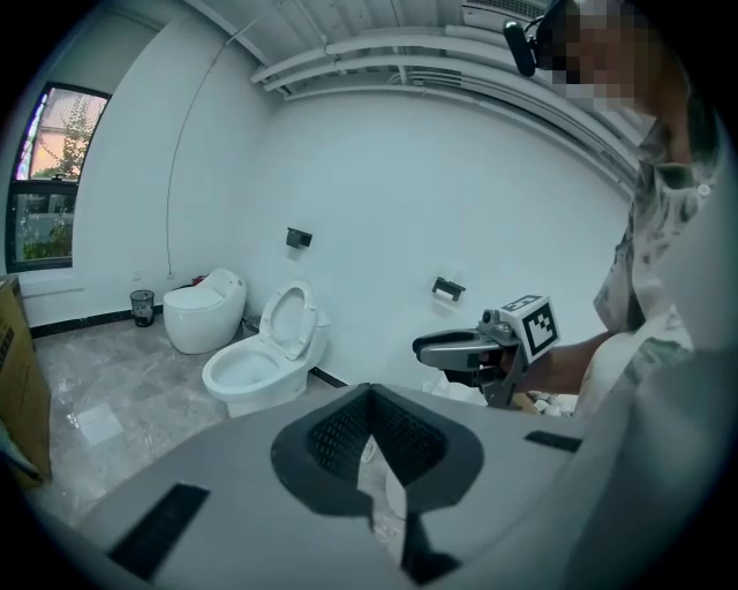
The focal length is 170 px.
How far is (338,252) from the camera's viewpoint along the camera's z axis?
1240mm

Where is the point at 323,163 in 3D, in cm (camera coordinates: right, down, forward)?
(-37.1, -107.8, 118.7)

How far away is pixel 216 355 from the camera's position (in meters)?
0.691

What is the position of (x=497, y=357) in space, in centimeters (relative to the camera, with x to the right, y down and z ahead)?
(17.3, 8.4, 19.6)

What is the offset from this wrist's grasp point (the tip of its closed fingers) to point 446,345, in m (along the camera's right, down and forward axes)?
(0.091, 0.010, 0.097)

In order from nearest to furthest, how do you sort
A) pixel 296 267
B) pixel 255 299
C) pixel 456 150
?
pixel 456 150, pixel 296 267, pixel 255 299

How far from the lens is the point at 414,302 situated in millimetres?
1124

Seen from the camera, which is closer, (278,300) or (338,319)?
(278,300)

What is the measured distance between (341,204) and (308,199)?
1.039 ft

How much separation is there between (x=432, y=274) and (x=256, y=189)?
185.4cm

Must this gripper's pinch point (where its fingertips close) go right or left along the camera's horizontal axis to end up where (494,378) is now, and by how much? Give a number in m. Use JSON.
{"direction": "right", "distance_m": 0.170}

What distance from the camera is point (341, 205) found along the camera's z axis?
3.895ft

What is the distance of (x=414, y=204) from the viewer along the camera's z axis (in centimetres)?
104.5

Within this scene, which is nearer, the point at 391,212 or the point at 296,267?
the point at 391,212

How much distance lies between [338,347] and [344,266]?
630 mm

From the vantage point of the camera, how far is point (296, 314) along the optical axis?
0.989m

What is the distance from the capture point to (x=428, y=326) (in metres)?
1.112

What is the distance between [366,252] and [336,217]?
0.365m

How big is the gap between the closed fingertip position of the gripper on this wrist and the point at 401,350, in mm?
1146

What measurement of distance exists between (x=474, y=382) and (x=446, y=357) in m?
0.098

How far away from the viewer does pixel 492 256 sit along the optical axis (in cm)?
94.2

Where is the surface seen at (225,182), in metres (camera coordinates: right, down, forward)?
(-1.499, -1.181, 1.312)

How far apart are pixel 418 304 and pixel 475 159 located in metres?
1.071

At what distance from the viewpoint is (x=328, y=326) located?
3.532 ft

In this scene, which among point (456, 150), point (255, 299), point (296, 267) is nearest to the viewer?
point (456, 150)

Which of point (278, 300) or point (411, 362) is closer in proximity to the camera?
point (278, 300)

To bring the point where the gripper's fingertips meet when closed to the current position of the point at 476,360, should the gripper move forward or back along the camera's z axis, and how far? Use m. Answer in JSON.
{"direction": "forward", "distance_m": 0.082}
